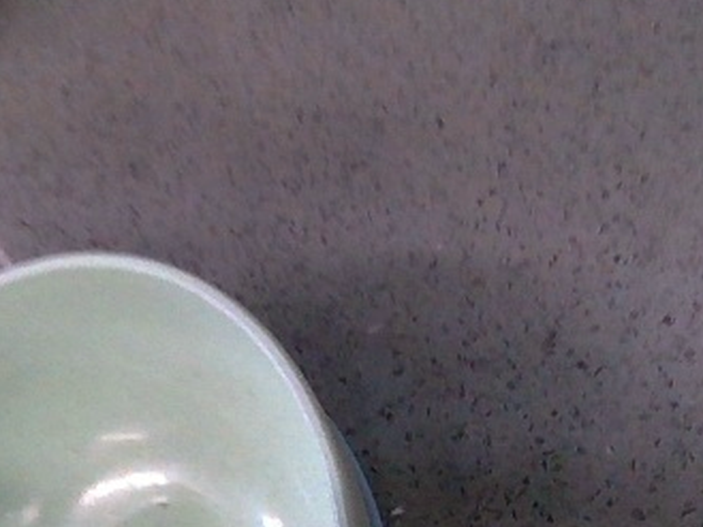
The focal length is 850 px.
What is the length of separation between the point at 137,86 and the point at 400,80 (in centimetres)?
8.5

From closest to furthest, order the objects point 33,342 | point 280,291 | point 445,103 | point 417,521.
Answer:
point 33,342 → point 417,521 → point 280,291 → point 445,103

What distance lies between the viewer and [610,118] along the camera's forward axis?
0.241m

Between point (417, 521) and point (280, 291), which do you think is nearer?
point (417, 521)

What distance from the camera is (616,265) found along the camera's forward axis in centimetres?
22.0

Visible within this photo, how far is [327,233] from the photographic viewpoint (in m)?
0.238

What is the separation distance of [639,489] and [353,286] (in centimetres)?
8.6

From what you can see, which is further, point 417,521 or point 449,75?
point 449,75

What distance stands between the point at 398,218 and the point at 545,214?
0.038m

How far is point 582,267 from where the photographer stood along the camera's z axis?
0.221m

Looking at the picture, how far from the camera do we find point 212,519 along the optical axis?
7.80 inches

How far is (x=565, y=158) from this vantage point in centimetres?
23.7

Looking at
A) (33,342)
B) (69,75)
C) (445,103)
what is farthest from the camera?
(69,75)

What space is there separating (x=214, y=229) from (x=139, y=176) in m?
0.034

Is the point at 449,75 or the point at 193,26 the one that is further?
the point at 193,26

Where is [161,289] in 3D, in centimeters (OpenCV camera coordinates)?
(-3.4, 0.5, 15.1)

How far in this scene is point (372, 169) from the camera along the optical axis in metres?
0.246

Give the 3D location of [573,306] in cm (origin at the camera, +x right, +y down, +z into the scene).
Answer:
(5.4, 1.1, 21.6)

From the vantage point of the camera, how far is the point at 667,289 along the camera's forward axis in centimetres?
21.5

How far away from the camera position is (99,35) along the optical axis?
0.964 ft

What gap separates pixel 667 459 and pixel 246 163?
0.460 ft

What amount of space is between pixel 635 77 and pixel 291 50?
0.101 metres

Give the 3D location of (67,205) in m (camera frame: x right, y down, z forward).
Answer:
(-0.088, -0.018, 0.260)
